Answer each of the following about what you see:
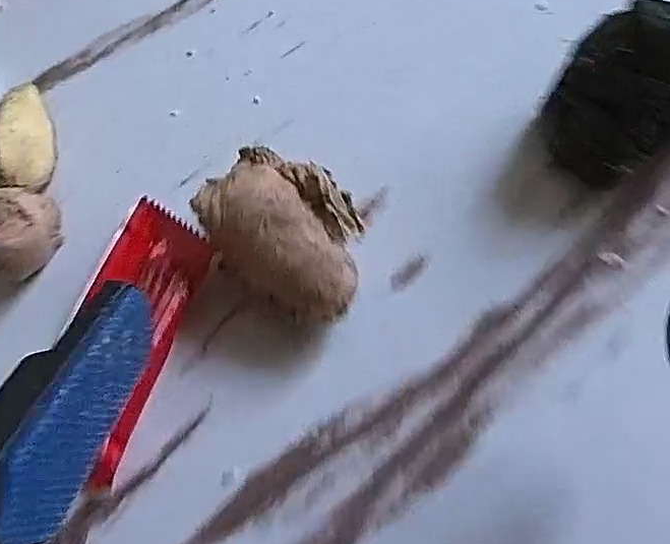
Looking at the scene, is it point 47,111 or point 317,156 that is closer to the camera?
point 317,156

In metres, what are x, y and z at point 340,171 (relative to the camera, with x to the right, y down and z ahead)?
(0.001, -0.028, 0.177)

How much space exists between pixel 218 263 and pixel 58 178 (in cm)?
7.0

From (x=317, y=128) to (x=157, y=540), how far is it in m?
0.125

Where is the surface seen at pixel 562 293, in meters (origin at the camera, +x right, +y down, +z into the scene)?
(0.056, 0.007, 0.150)

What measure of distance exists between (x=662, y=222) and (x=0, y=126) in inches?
8.00

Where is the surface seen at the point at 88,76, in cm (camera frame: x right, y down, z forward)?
(-9.3, -6.8, 21.3)

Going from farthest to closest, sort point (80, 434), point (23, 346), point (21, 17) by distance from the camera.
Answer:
point (21, 17) → point (23, 346) → point (80, 434)

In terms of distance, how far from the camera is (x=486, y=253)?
15.8cm

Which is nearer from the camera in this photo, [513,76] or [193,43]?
[513,76]

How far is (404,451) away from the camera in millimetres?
144

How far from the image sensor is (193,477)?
150 mm

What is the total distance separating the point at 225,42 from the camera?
0.677 feet

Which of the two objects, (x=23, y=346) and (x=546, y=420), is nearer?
(x=546, y=420)

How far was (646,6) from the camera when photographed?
13.4cm

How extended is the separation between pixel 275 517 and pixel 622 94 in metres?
0.134

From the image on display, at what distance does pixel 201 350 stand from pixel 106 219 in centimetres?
5.5

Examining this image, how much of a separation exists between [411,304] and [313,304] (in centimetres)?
2.5

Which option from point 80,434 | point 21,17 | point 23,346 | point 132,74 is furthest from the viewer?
point 21,17

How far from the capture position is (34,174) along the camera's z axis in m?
0.188

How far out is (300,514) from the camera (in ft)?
0.467

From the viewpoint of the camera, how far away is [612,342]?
0.142 m

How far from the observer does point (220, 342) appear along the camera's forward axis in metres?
0.163
